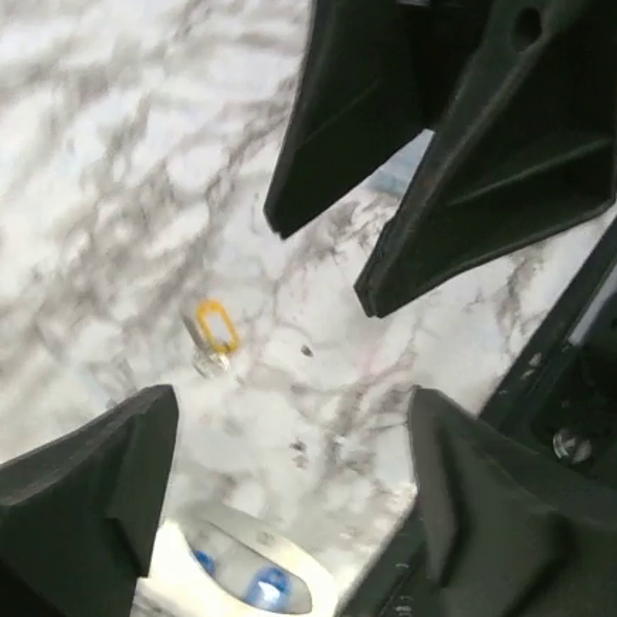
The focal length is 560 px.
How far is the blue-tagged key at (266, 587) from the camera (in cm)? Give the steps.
Real size ≈ 2.6 cm
Opposite edges: (253, 581), (288, 597)
Size in the image = √((288 − 253)² + (597 − 581)²) = 38 px
Depth = focal length × real size / size in the image = 560 × 2.6 / 38 = 38.3 cm
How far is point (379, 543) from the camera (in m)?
0.401
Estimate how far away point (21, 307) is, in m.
0.413
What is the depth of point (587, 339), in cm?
52.5
